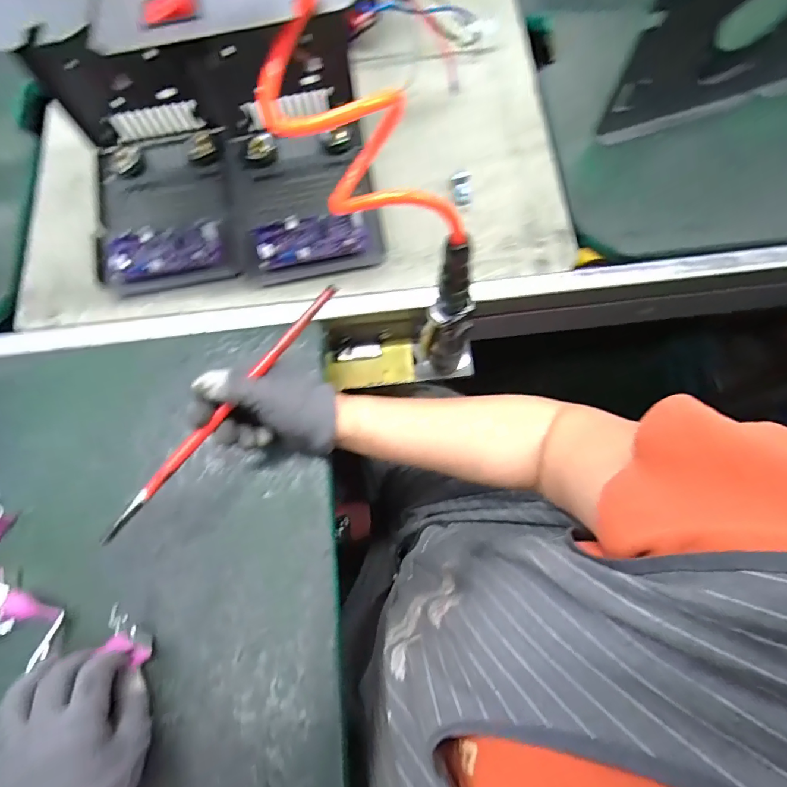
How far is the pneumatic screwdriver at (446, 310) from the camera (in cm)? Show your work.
Edge pixels: (469, 241), (432, 371)
Physical size across the view ≈ 12.4 cm
Size in the image = √((469 - 432)² + (371 - 241)²) = 135 px
Focal length ≈ 440 px
Distance from the camera = focal length · physical size / size in the image = 440 · 12.4 / 135 = 40.4 cm
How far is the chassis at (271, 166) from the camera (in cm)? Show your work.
Edge pixels: (262, 26), (312, 278)
Physical size across the view ≈ 26.0 cm
Size in the image = √((312 - 262)² + (278 - 26)²) = 257 px
Distance from the camera = focal length · physical size / size in the image = 440 · 26.0 / 257 = 44.5 cm
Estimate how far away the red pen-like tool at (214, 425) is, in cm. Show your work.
Edge pixels: (336, 288), (108, 534)
Physical size across the view ≈ 26.6 cm
Size in the image = √((336 - 108)² + (534 - 288)²) = 335 px
Distance from the camera = focal length · physical size / size in the image = 440 · 26.6 / 335 = 34.9 cm
